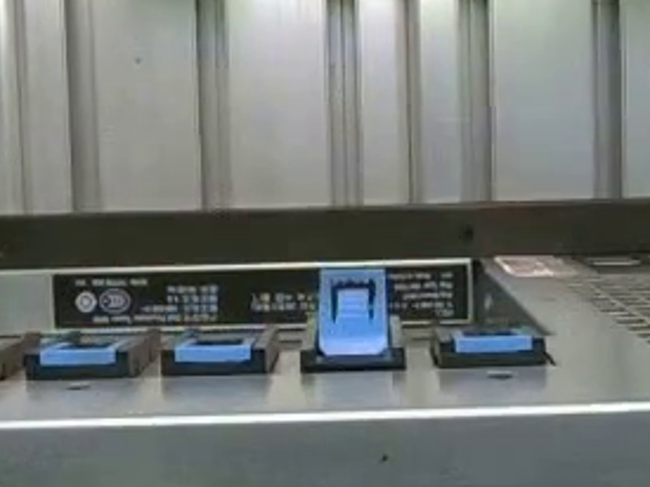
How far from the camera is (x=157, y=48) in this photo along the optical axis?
0.948 feet

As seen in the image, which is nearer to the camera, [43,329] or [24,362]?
[24,362]

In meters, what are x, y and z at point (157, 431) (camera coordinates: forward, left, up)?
(0.119, 0.021, -0.023)

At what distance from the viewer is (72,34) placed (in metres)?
0.29

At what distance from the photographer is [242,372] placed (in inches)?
5.45

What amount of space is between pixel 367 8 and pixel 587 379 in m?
0.18

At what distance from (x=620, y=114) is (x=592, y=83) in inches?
0.52

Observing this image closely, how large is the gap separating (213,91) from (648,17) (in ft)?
0.45

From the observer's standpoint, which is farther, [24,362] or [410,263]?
[410,263]

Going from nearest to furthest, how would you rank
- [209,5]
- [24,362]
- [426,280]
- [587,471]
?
[587,471] → [24,362] → [426,280] → [209,5]

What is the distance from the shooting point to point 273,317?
0.27 m

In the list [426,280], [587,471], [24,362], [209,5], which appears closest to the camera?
[587,471]

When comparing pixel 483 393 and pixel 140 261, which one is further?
pixel 140 261

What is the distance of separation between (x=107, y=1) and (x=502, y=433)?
0.22m

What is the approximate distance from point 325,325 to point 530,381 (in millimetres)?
37

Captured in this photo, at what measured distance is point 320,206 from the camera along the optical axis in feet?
0.95

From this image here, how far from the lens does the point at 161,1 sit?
0.29m

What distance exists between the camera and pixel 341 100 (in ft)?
0.94

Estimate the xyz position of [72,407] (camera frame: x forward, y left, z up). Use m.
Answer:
(0.125, 0.033, -0.022)

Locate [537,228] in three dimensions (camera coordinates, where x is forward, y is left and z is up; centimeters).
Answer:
(26.6, -6.1, 0.5)

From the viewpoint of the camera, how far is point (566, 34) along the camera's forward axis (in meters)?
0.28

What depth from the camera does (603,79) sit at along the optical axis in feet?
0.93
